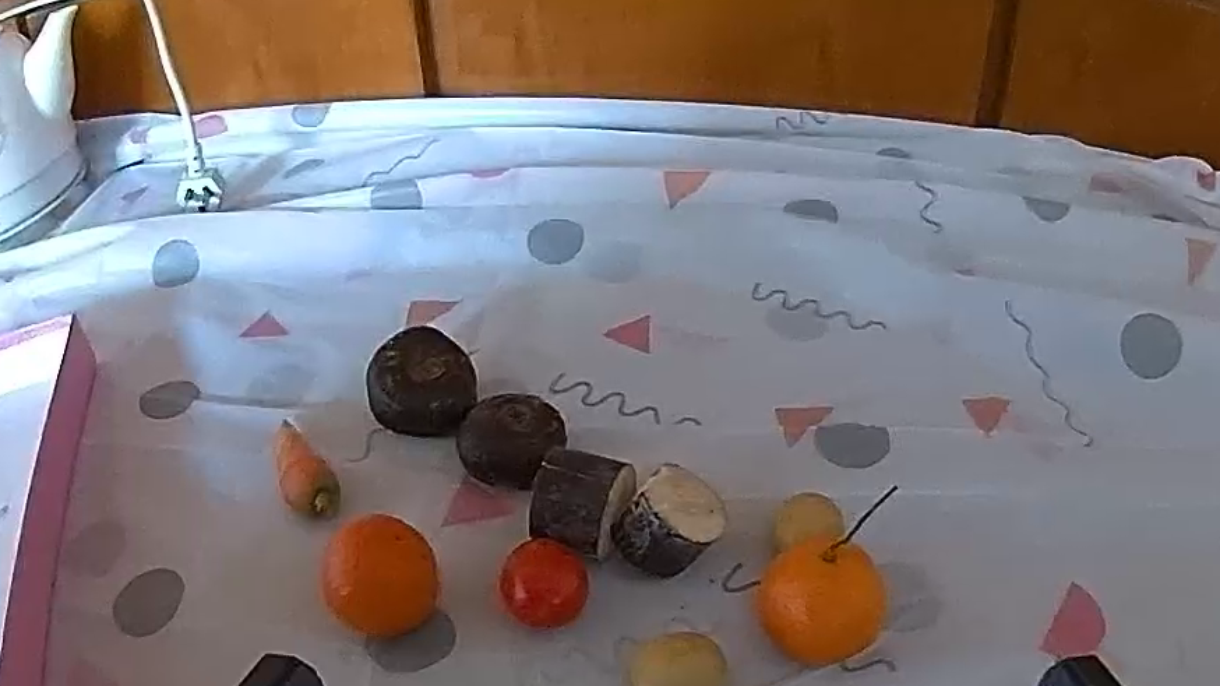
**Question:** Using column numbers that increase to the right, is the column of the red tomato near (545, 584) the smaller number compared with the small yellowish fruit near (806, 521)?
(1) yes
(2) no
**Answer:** 1

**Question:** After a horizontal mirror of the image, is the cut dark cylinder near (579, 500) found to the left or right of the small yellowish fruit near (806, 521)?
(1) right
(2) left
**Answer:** 1

